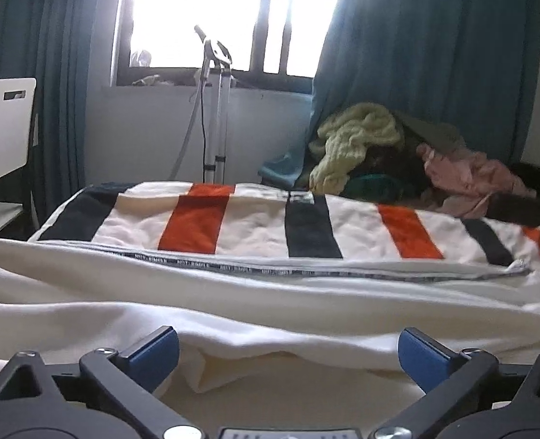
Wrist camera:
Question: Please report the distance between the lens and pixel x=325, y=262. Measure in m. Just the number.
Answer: 0.531

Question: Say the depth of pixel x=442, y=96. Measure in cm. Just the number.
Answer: 179.3

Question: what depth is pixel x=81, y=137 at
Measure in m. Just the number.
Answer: 1.703

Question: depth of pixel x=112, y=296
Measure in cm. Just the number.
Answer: 35.7

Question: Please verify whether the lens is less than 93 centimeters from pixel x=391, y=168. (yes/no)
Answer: No.

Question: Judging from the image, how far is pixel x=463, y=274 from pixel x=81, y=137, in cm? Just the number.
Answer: 183.9

